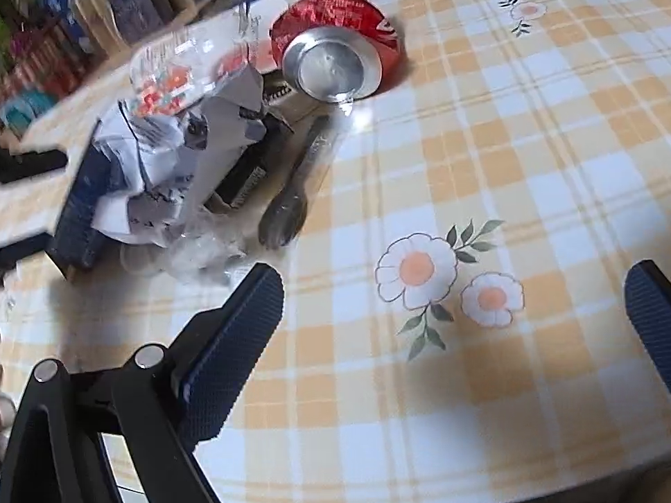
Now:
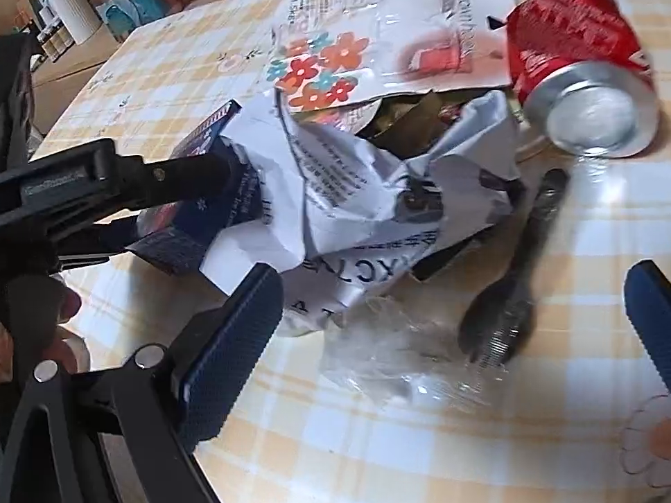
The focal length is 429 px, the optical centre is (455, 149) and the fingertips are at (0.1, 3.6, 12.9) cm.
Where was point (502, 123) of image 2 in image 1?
[245, 75]
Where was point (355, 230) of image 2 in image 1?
[167, 160]
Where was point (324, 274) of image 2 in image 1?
[162, 203]
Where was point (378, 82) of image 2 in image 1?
[198, 91]
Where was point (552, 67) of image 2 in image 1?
[290, 41]
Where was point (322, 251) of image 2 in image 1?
[155, 182]
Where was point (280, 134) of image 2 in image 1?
[122, 121]
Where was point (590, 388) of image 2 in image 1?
[348, 244]
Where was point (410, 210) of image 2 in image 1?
[193, 136]
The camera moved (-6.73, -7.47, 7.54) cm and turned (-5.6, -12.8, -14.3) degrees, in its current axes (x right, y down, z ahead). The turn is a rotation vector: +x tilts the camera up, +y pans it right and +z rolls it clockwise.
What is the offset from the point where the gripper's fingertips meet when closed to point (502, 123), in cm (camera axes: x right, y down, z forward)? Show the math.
In image 1: (245, 75)
Lens distortion: too large to triangulate
Estimated depth ≈ 15.1 cm
Right of the camera = (x − centre x) × depth / focal length = (502 − 455) × 15.1 / 429 = 1.7 cm
Down from the camera = (y − centre y) × depth / focal length = (123 − 149) × 15.1 / 429 = -0.9 cm
Offset = (right, down, depth) − fingertips = (1.7, -0.9, 15.1) − (0.1, 3.6, 12.9) = (1.6, -4.5, 2.2) cm
If I closed now, would that point be between the fingertips? no
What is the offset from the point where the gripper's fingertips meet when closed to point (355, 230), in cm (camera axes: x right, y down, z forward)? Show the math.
In image 1: (167, 160)
Lens distortion: too large to triangulate
Estimated depth ≈ 14.0 cm
Right of the camera = (x − centre x) × depth / focal length = (355 − 455) × 14.0 / 429 = -3.3 cm
Down from the camera = (y − centre y) × depth / focal length = (230 − 149) × 14.0 / 429 = 2.6 cm
Offset = (right, down, depth) − fingertips = (-3.3, 2.6, 14.0) − (0.1, 3.6, 12.9) = (-3.4, -1.0, 1.1) cm
If I closed now, would that point be between the fingertips? maybe
